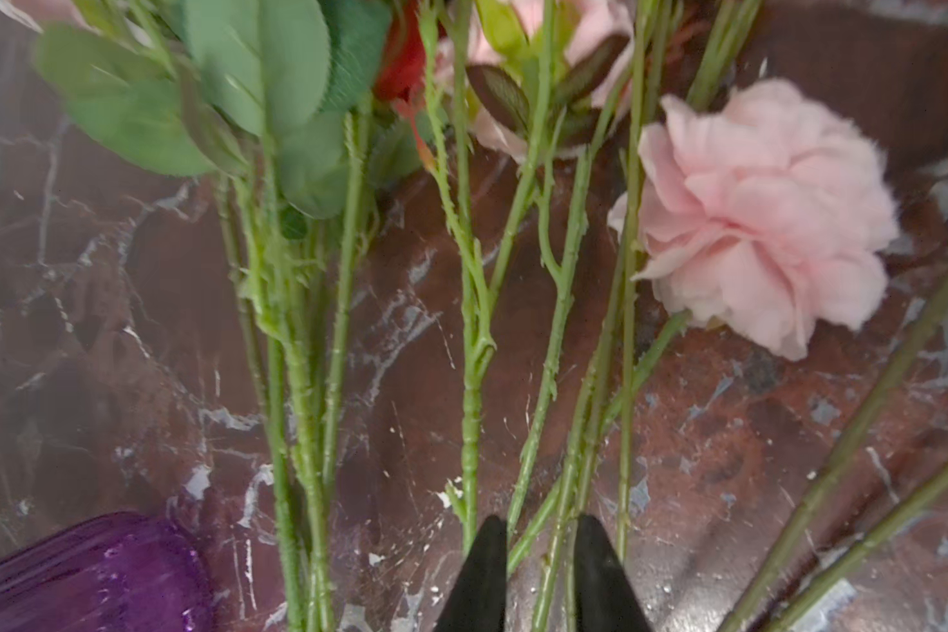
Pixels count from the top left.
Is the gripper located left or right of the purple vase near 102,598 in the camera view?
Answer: Right.
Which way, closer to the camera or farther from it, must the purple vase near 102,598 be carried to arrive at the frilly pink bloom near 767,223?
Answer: Closer.
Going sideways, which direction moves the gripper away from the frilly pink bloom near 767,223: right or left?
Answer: Left.
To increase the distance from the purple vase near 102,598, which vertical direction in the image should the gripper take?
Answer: Up.
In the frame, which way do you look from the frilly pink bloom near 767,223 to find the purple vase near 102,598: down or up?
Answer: Down.
